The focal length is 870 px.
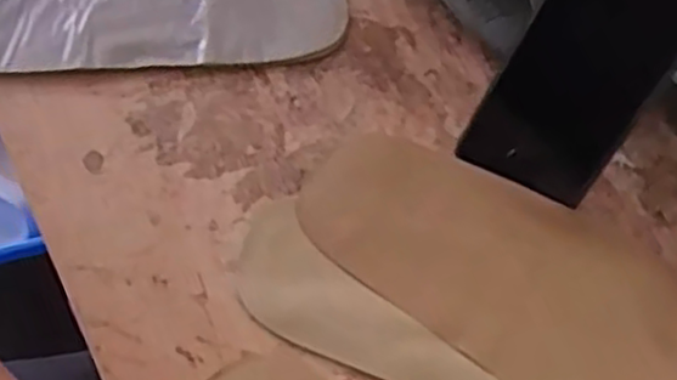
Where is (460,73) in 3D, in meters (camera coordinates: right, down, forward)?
(0.078, -0.075, 0.563)

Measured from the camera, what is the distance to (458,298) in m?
0.48

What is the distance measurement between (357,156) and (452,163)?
57mm

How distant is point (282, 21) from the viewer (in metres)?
0.57

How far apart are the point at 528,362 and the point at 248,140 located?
8.35 inches

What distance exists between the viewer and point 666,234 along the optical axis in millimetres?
511

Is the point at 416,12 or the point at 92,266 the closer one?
the point at 92,266

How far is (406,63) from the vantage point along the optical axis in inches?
22.14

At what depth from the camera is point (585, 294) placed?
484 millimetres

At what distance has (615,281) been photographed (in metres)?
0.49

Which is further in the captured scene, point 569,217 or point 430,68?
point 430,68

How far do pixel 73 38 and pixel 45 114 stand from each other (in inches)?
2.19

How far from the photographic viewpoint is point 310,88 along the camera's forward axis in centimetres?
55.0

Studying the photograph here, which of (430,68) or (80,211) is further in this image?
(430,68)

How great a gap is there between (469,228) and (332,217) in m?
0.08

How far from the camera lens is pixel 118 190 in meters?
0.52

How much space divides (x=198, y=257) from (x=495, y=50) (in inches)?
9.16

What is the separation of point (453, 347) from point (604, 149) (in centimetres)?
13.6

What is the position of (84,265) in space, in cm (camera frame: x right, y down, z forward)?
(-14.6, 4.3, 49.2)

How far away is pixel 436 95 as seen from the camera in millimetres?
554

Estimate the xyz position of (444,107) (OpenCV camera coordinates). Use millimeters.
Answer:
(66, -52, 550)
